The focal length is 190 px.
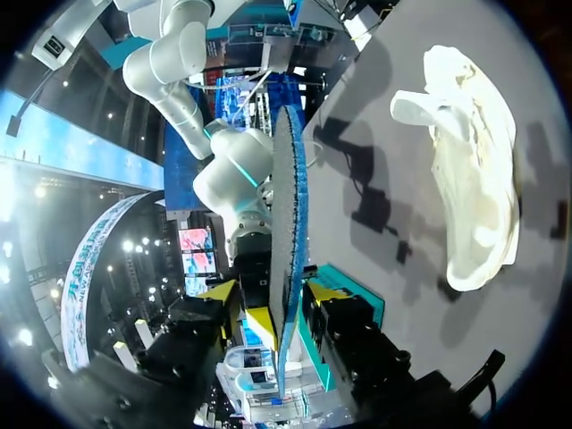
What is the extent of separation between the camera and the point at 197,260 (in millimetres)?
5856

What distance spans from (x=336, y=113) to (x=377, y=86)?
220mm

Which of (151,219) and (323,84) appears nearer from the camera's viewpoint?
(323,84)

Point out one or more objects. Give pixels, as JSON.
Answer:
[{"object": "insole", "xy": [288, 205]}]

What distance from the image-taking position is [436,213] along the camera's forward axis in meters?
0.23

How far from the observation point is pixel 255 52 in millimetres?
3129

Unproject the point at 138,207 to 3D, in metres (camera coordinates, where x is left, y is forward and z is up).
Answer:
(3.974, 4.245, 0.175)

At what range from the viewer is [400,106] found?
0.349ft

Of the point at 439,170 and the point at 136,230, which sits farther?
the point at 136,230

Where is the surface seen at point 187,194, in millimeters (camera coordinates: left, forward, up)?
(1210, 2248, 255)

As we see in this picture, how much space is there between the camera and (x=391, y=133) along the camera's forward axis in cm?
30.4

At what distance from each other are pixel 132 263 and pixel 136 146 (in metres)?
3.13

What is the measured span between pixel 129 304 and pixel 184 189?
12.987 ft

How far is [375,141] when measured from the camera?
0.36 metres

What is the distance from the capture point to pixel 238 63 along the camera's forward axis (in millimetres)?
3440

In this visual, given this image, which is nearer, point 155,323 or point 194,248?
point 155,323

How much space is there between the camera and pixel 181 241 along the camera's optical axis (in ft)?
18.62

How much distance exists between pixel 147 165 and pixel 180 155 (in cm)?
287.3
